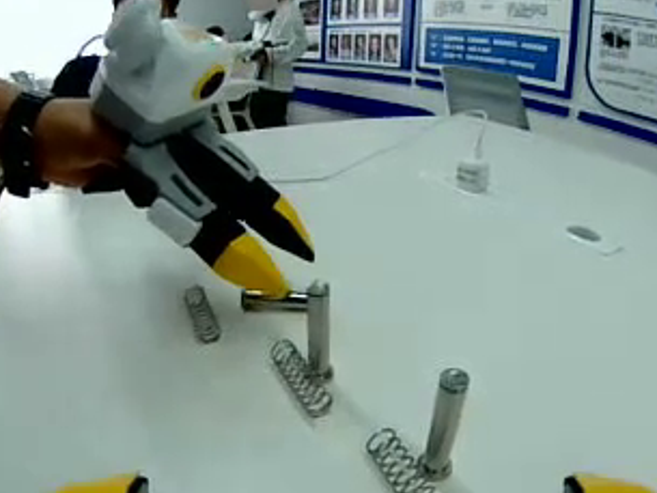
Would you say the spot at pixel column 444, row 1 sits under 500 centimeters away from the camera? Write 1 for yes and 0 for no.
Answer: 1
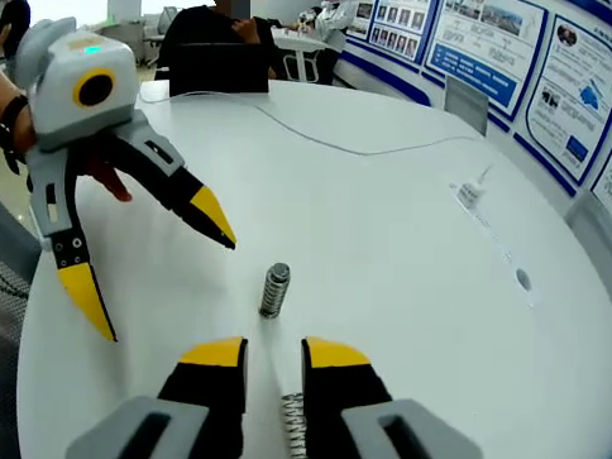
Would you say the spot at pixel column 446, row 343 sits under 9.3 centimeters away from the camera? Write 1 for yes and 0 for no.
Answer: 0
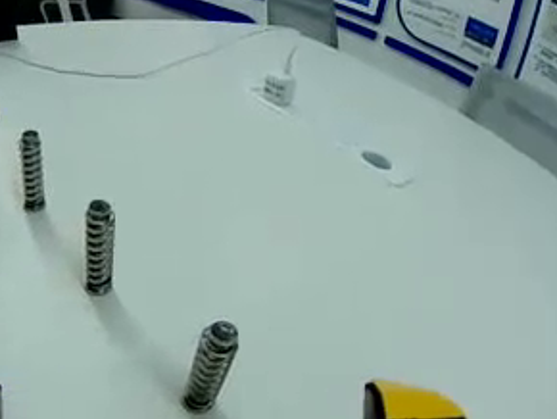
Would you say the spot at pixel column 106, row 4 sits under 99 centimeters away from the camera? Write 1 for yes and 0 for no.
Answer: 0
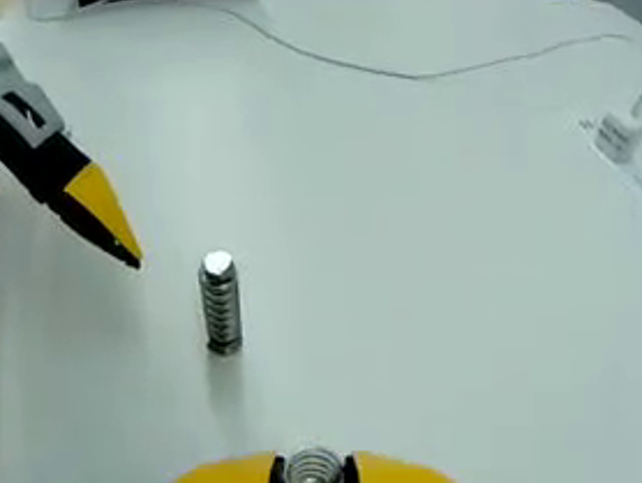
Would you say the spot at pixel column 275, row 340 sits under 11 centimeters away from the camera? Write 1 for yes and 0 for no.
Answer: 0
